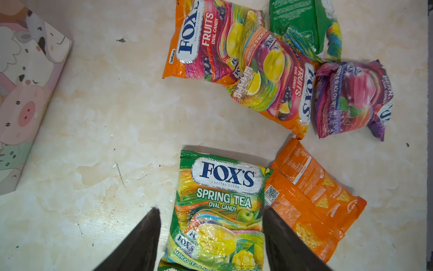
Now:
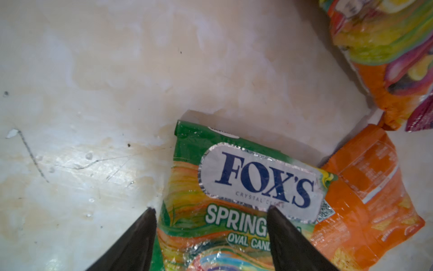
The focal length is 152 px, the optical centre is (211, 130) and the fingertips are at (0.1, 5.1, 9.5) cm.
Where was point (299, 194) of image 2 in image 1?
[246, 179]
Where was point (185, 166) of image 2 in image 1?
[185, 170]
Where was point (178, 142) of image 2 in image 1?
[181, 159]
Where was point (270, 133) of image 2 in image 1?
[231, 151]
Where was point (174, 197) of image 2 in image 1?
[181, 186]
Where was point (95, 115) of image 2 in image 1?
[146, 153]
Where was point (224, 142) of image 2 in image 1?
[202, 157]
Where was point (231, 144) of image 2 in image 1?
[206, 157]
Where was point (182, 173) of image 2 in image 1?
[183, 173]
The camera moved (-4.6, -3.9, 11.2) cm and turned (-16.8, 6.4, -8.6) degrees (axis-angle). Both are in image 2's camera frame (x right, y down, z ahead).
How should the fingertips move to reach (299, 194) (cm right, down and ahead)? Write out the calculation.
Match in image 1: (246, 179)
Lens distortion: small
With the camera's turn undone = (246, 179) rotated by (16.8, -6.4, 8.6) degrees = (223, 136)
Parallax in x = 223 - 299 = -76 px
Pixels from centre = 223 - 211 = 12 px
Depth = (focal length * move right - pixels from centre * move ahead) / parallax = (152 * (-4.6) - 12 * 11.2) / (-76) = (-699.2 - 134.4) / (-76) = -833.6 / (-76) = 11.0 cm
Right of the camera ≈ 6.4 cm
Down from the camera ≈ 4.3 cm
From the fingertips = (right, down, depth) - fingertips = (6.4, 4.3, 11.0) - (0.1, 5.1, 9.5) = (6.3, -0.8, 1.5) cm
Would the fingertips close on that exact spot? no
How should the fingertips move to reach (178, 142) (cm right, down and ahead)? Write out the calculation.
Match in image 1: (181, 159)
Lens distortion: small
With the camera's turn undone = (181, 159) rotated by (16.8, -6.4, 8.6) degrees = (162, 108)
Parallax in y = 108 - 142 = -34 px
Pixels from centre = 108 - 130 = -22 px
Depth = (focal length * move down - pixels from centre * move ahead) / parallax = (152 * (-3.9) - (-22) * 11.2) / (-34) = (-592.8 - (-246.4)) / (-34) = -346.4 / (-34) = 10.2 cm
Right of the camera = (x - centre x) * depth / focal length = (178 - 211) * 10.2 / 152 = -2.2 cm
Down from the camera = (y - centre y) * depth / focal length = (142 - 130) * 10.2 / 152 = 0.8 cm
From the fingertips = (right, down, depth) - fingertips = (-2.2, 0.8, 10.2) - (0.1, 5.1, 9.5) = (-2.3, -4.3, 0.7) cm
Would the fingertips close on that exact spot? no
